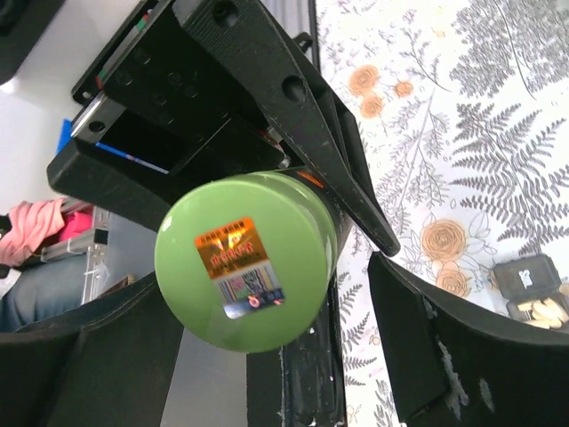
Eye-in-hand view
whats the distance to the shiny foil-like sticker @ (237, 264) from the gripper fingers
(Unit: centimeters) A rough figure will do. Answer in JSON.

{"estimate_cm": 6}

